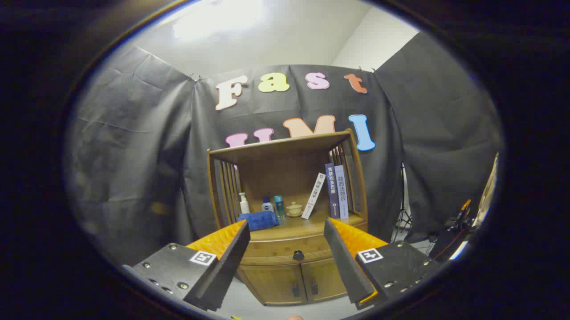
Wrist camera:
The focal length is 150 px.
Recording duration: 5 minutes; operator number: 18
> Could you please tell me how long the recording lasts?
The recording lasts 5 minutes.
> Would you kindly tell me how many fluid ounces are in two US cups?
16 fluid ounces
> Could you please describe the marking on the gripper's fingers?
Black and white square markers
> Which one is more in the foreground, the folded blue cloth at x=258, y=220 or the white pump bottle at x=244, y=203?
the folded blue cloth
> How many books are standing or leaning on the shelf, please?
Three
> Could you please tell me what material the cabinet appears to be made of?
Wood
